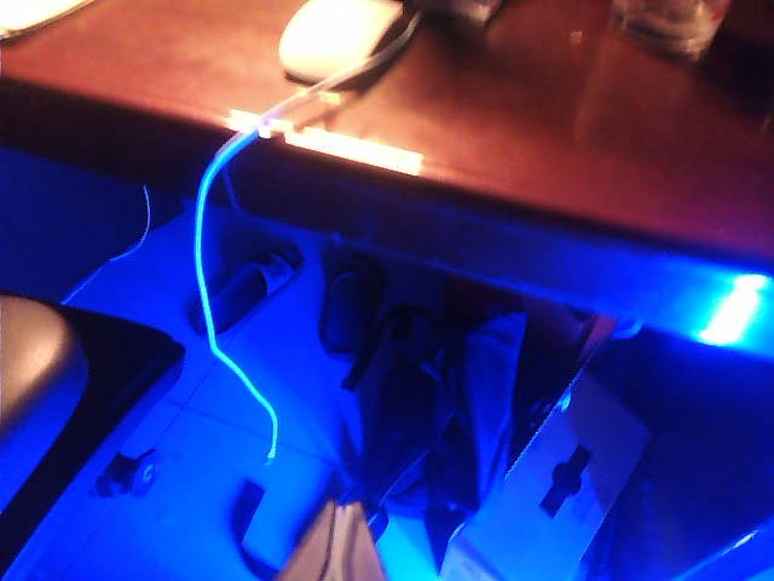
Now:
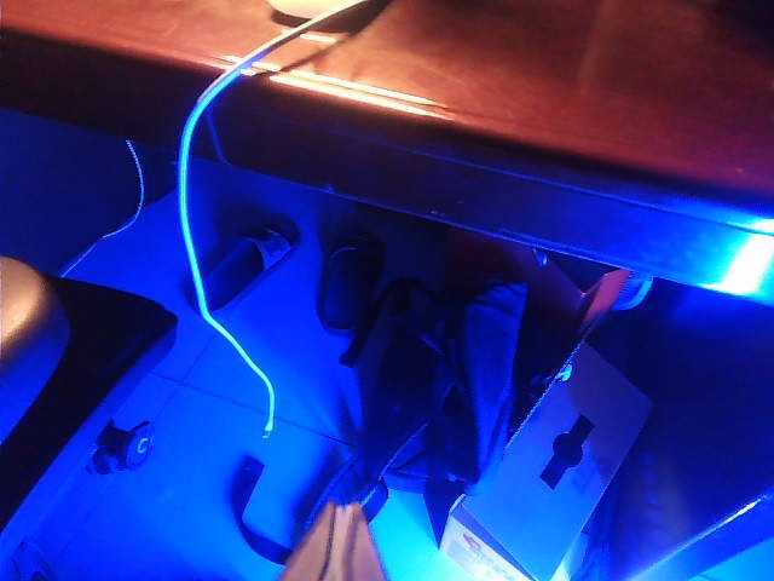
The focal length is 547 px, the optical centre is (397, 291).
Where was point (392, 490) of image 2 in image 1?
[392, 518]
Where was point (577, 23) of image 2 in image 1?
[571, 83]
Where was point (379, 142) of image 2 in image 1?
[385, 197]
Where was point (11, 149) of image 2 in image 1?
[22, 177]
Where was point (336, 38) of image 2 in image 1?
[346, 96]
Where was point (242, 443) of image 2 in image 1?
[244, 469]
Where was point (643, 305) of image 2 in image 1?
[642, 335]
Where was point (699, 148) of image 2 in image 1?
[684, 208]
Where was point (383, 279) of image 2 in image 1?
[385, 304]
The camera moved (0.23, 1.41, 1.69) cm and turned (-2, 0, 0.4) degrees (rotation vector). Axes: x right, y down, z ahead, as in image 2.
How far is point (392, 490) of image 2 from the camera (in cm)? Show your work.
Same point in image 1: (392, 518)
Lens distortion: small
Without the rotation = (392, 518) rotated by (2, 0, -0.4) degrees = (394, 496)
Disparity in y = 496 - 490 = 6 px, too small to triangulate
Depth: about 92.1 cm
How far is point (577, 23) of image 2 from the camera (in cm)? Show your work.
Same point in image 1: (571, 83)
Lens distortion: small
Without the rotation = (571, 83) rotated by (2, 0, -0.4) degrees = (572, 60)
Disparity in y = 60 - 23 = 37 px
Pixels from centre = 60 - 291 = -231 px
Depth = (focal length * move down - pixels from centre * move ahead) / disparity = (547 * 1.41 - (-231) * 1.69) / 37 = (771.27 - (-390.39)) / 37 = 1161.66 / 37 = 31.4 cm
